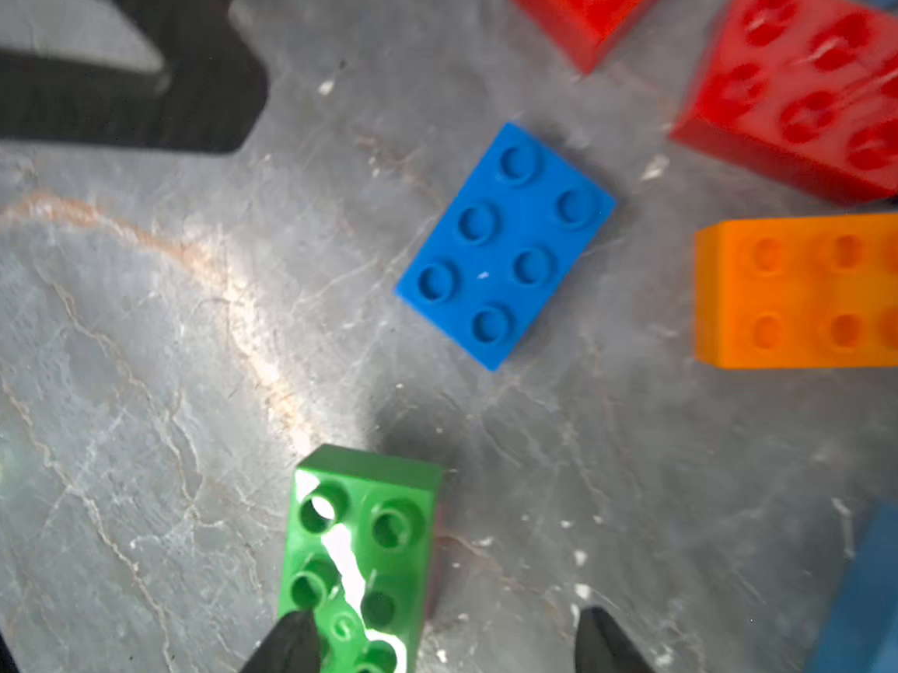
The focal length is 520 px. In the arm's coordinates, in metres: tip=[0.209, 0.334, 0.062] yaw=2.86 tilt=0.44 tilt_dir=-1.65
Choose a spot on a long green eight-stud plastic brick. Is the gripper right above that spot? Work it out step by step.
Long green eight-stud plastic brick: at (389, 567)
Spot straight below the gripper: (465, 520)
Gap right in the image ≈ -0.015 m
Gap up in the image ≈ 0.004 m
Image right, in the arm's axes = (cos(yaw), sin(yaw)) = (cos(2.86), sin(2.86)) = (-0.961, 0.278)
Image up, in the arm's axes = (-sin(yaw), cos(yaw)) = (-0.278, -0.961)
Move = gap right · image right + gap up · image up = -0.015 · (-0.961, 0.278) + 0.004 · (-0.278, -0.961) = (0.013, -0.008) m
New position = tip + move = (0.209, 0.334) + (0.013, -0.008) = (0.222, 0.326) m
Distance to move = √(0.013² + (-0.008)²) = 0.015 m
Lined up (within 0.02 m)? 0.015 < 0.02, so yes
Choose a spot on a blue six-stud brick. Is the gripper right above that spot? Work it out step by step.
Blue six-stud brick: at (505, 244)
Spot straight below the gripper: (465, 520)
Gap right in the image ≈ 0.011 m
Gap up in the image ≈ 0.071 m
Image right, in the arm's axes = (cos(yaw), sin(yaw)) = (cos(2.86), sin(2.86)) = (-0.961, 0.278)
Image up, in the arm's axes = (-sin(yaw), cos(yaw)) = (-0.278, -0.961)
Move = gap right · image right + gap up · image up = 0.011 · (-0.961, 0.278) + 0.071 · (-0.278, -0.961) = (-0.030, -0.065) m
New position = tip + move = (0.209, 0.334) + (-0.030, -0.065) = (0.179, 0.269) m
Distance to move = √((-0.030)² + (-0.065)²) = 0.072 m
Lined up (within 0.02 m)? 0.072 ≥ 0.02, so no
